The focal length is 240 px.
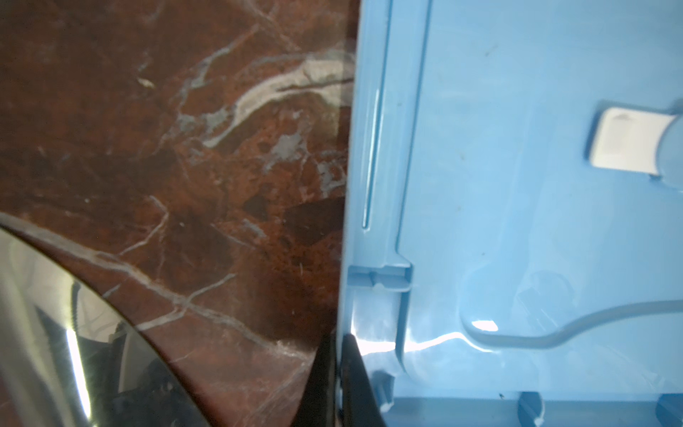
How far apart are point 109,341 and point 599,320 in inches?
7.50

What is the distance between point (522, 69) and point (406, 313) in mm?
87

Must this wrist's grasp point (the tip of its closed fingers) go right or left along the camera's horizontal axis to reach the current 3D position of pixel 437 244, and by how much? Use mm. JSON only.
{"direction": "right", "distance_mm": 36}

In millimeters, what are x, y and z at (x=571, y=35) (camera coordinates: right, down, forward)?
(74, -53, 76)

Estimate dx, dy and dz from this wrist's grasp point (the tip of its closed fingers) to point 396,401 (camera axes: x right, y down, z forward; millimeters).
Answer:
(25, 26, 10)

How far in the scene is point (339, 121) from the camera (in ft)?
0.267

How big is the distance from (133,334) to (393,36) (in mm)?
132

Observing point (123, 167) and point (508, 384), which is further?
point (508, 384)

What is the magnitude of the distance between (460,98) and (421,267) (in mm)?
55

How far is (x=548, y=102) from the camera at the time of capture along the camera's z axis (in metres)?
0.080

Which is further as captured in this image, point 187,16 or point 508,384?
point 508,384

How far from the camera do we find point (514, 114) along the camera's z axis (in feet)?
0.262

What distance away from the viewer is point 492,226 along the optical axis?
0.087 metres

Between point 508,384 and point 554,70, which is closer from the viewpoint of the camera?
point 554,70

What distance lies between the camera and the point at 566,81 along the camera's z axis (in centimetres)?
7.9

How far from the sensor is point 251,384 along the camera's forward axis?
9.9 cm

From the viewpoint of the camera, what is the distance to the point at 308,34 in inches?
2.97

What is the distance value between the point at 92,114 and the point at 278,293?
8.1 cm

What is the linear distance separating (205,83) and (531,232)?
0.406 ft

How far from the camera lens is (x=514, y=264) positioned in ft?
0.301

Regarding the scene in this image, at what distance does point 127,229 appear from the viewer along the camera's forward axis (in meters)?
0.083

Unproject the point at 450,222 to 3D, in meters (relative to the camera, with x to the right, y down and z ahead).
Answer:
(0.039, 0.004, 0.085)

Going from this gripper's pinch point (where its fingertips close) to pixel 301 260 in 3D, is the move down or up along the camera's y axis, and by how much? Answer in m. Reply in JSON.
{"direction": "up", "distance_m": 0.034}

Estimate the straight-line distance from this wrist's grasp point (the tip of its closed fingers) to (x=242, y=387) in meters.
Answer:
0.043

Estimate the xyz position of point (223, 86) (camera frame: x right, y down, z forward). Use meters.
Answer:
(-0.037, -0.038, 0.077)
